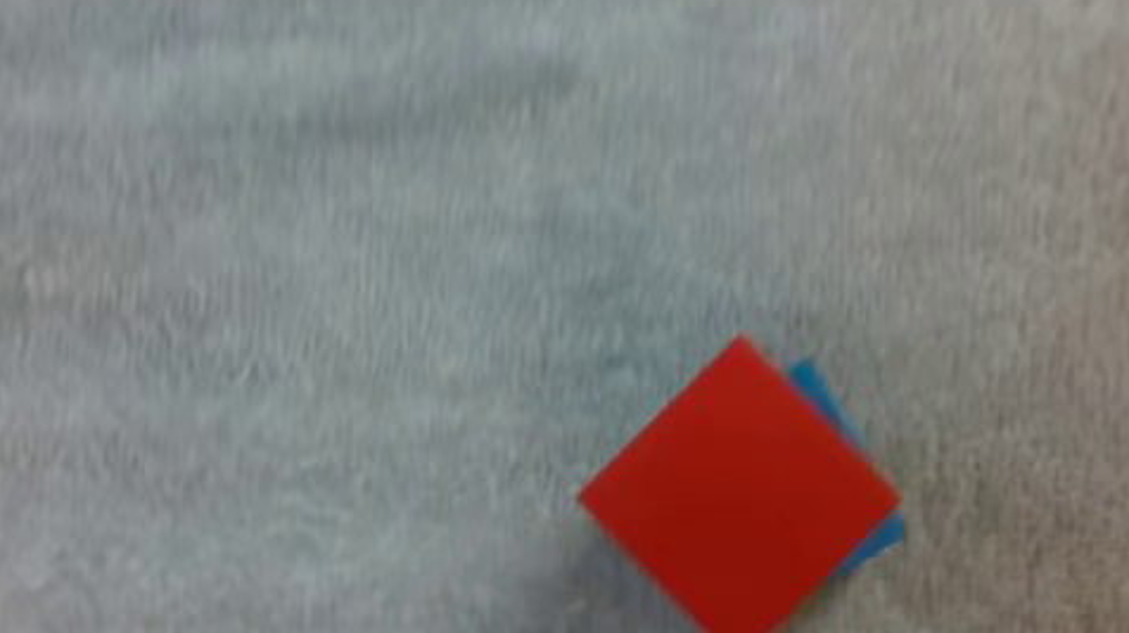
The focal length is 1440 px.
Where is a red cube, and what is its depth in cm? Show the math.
Position in the image: (738, 496)
Opposite edges: (659, 418), (824, 583)
Size in pixels = sqrt((824 - 659)^2 + (583 - 418)^2) = 233 px
True size ≈ 3.8 cm
Depth = focal length * true size / size in pixels = 1440 * 3.8 / 233 = 23.5 cm
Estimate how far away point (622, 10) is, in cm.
31.4
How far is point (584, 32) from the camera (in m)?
0.314
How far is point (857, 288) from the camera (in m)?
0.312
